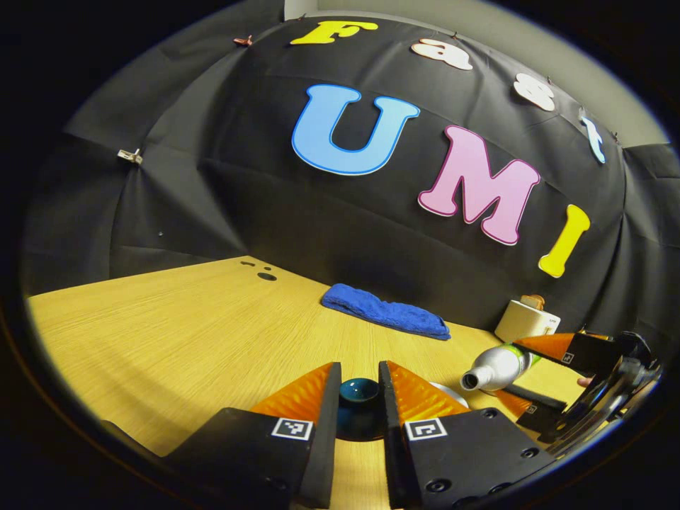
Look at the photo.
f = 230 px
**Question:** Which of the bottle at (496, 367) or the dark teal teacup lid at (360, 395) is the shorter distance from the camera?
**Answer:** dark teal teacup lid

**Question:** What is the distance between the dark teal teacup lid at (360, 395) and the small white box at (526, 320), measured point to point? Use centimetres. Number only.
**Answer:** 66.7

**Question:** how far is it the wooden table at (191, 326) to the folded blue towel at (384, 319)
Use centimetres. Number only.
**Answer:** 38.3

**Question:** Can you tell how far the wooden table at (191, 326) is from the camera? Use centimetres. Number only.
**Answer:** 23.0

